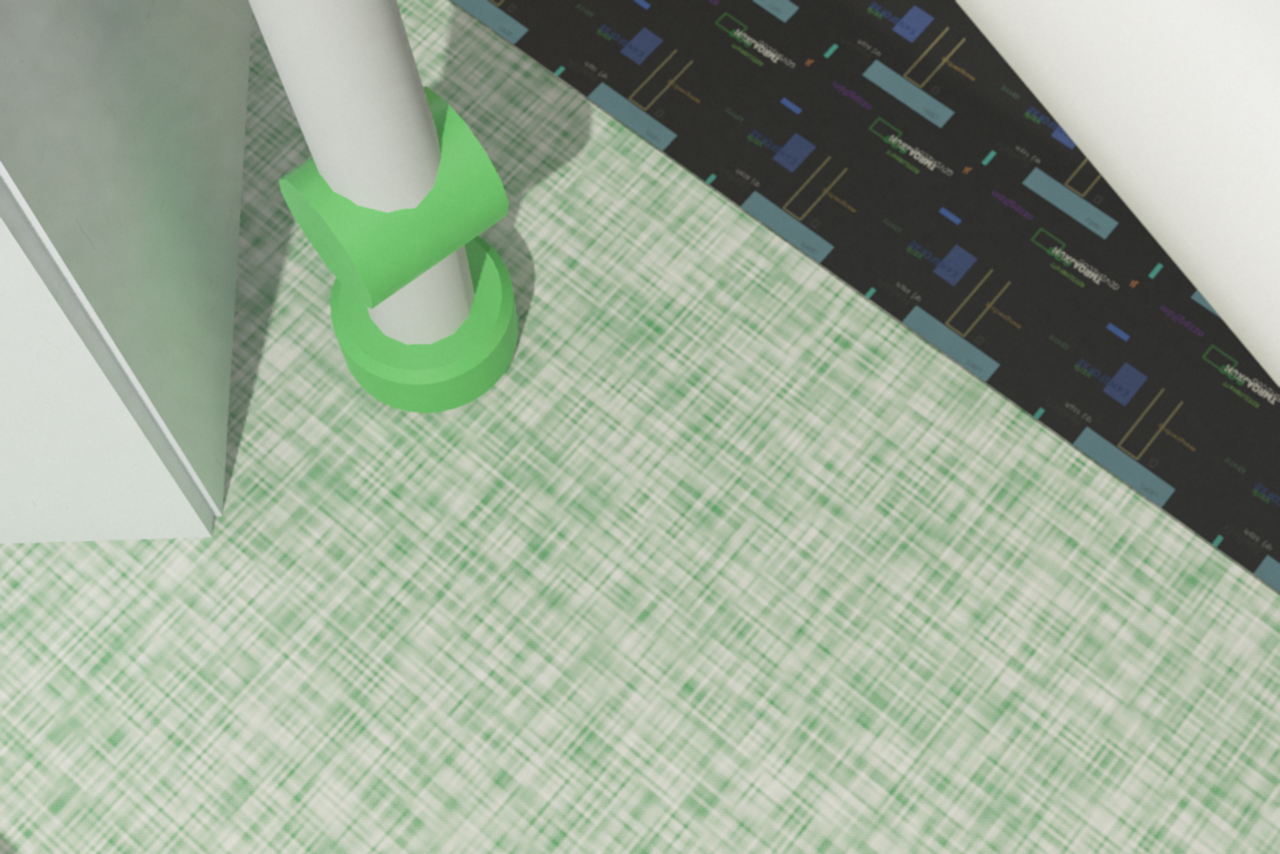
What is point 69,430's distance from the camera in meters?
0.612

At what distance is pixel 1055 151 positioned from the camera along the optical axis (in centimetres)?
147.0

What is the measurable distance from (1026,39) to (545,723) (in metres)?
0.503

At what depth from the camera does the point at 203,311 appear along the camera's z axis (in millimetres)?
693

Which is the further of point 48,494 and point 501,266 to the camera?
point 501,266

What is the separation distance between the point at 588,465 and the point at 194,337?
6.06 inches

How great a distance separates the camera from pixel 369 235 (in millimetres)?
612

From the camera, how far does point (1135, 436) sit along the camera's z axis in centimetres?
137.7

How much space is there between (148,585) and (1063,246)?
2.997 feet

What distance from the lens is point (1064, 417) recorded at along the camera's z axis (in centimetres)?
138.3

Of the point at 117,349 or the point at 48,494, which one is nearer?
the point at 117,349

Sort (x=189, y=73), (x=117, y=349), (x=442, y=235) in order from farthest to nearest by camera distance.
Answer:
(x=189, y=73) > (x=442, y=235) > (x=117, y=349)

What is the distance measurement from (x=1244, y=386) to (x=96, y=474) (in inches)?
38.46

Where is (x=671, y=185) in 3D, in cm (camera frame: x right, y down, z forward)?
(1.3, -9.8, 76.7)

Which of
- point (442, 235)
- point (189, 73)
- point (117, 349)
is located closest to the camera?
point (117, 349)

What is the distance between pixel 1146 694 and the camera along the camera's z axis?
2.241 feet

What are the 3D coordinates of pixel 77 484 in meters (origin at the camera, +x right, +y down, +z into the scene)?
(-0.196, 0.020, 0.656)

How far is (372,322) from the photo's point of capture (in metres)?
0.705

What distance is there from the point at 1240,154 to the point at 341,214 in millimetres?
447

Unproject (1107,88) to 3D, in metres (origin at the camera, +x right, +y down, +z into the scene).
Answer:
(0.050, -0.036, 0.202)

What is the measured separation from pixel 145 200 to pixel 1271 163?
481 mm

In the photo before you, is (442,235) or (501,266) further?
(501,266)

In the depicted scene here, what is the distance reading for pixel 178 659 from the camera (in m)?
0.692
